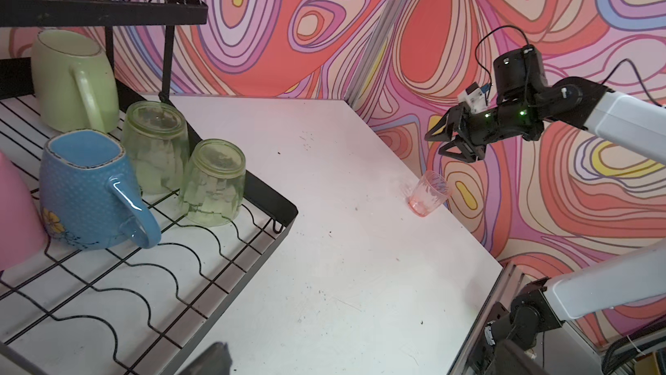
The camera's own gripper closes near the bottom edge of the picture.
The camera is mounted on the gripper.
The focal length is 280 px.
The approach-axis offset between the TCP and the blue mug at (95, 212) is eighteen centimetres.
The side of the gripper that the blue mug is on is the left.
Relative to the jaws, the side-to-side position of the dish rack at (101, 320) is twenty-six centimetres left.
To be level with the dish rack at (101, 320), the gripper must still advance fourteen centimetres.
